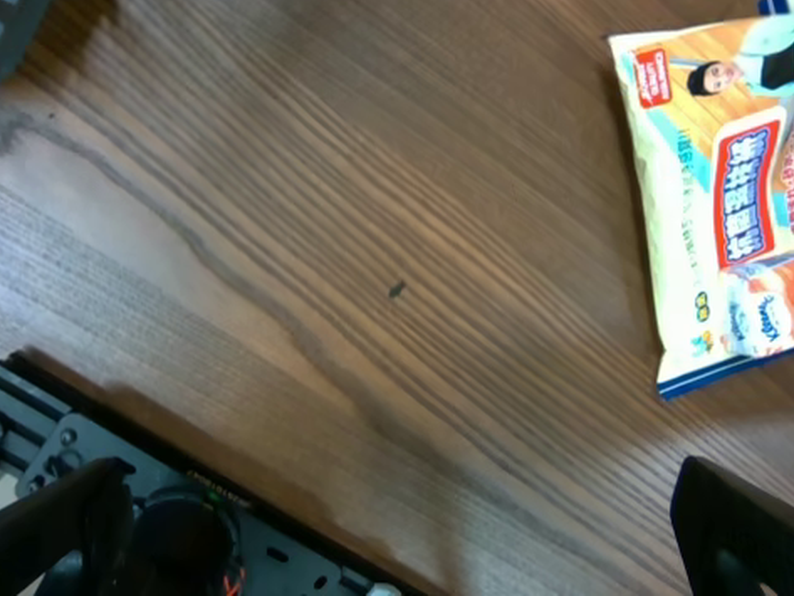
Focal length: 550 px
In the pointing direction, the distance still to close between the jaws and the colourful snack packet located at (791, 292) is 21 centimetres.
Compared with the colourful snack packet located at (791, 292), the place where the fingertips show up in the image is lower.
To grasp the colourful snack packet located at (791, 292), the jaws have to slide right.
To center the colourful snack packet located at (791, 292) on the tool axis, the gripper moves 23 centimetres right and 6 centimetres down.
